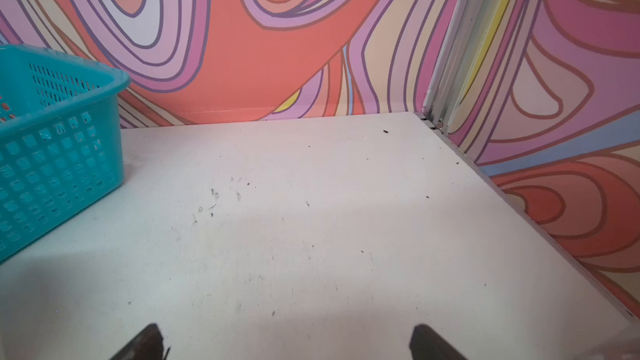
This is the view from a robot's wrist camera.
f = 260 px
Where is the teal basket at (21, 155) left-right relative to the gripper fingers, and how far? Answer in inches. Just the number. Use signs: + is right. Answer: -8.3
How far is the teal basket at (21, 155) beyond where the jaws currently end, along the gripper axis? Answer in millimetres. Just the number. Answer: 134
